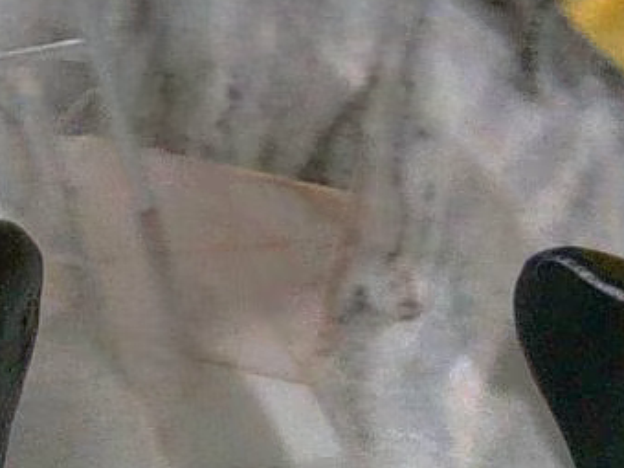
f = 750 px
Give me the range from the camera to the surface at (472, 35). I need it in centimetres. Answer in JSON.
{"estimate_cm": 84.3}
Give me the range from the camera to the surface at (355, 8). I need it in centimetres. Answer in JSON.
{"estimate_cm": 86.1}
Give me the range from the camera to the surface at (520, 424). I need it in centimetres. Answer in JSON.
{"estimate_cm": 69.2}
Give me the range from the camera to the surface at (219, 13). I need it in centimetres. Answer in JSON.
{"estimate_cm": 86.4}
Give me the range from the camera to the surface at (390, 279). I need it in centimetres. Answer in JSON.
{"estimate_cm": 74.3}
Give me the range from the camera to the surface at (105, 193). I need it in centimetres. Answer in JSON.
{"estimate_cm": 78.2}
